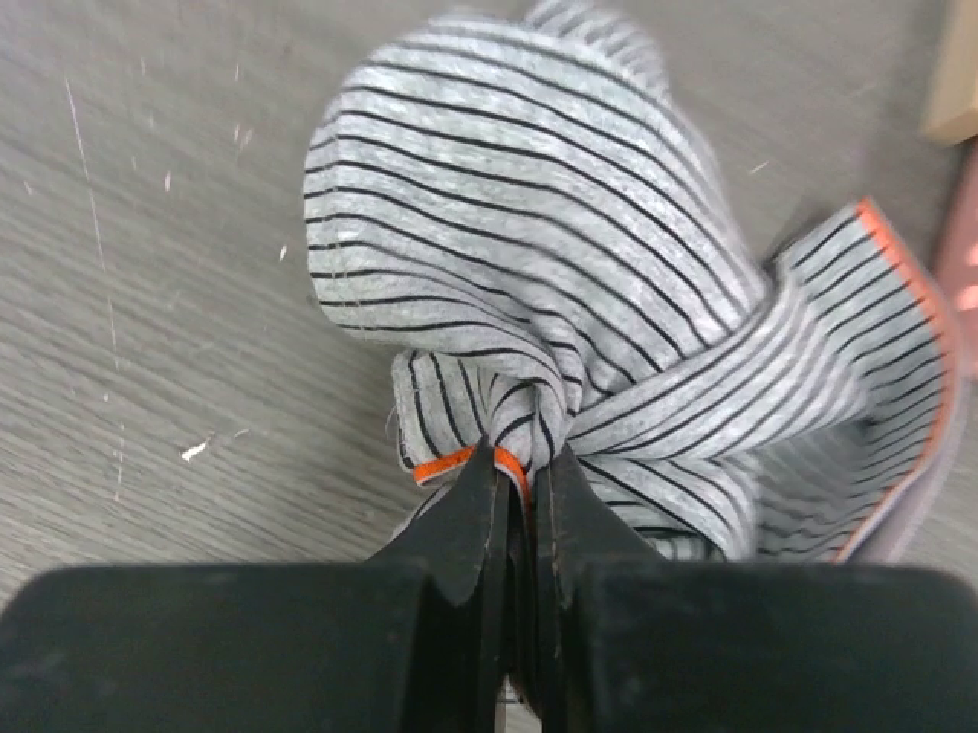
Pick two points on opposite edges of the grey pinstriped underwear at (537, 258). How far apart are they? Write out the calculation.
Physical size ≈ 18.1 cm
Endpoints: (307, 204), (958, 359)
Apparent size = √((958 − 307)² + (359 − 204)²) = 669 px
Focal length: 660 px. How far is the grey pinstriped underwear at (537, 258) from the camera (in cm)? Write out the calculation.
Distance from the camera = focal length × physical size / apparent size = 660 × 18.1 / 669 = 17.9 cm
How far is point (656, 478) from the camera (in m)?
0.16
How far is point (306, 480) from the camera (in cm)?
18.2
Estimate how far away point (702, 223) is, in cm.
16.8
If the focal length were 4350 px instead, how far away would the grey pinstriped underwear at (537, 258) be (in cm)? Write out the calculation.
Distance from the camera = focal length × physical size / apparent size = 4350 × 18.1 / 669 = 117.7 cm
